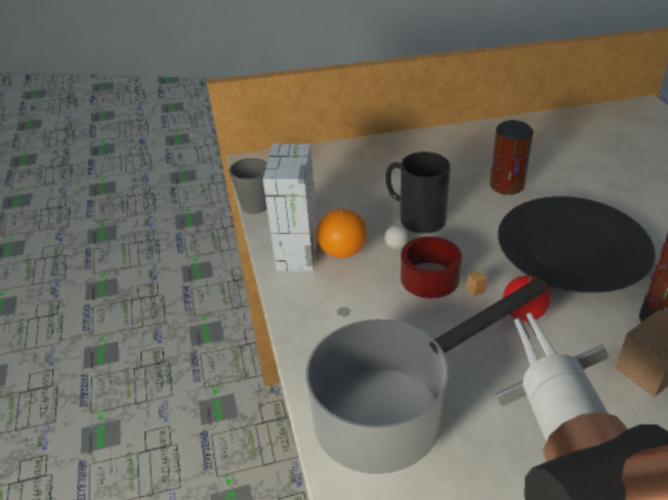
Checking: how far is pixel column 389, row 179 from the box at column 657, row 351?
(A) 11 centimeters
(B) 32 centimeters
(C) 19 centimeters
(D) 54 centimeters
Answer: (D)
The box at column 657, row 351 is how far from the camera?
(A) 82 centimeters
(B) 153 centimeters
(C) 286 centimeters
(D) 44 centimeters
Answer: (A)
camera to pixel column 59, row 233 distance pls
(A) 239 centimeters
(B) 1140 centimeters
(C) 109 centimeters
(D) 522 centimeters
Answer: (A)
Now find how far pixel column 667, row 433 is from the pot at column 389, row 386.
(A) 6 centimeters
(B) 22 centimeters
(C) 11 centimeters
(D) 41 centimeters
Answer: (D)
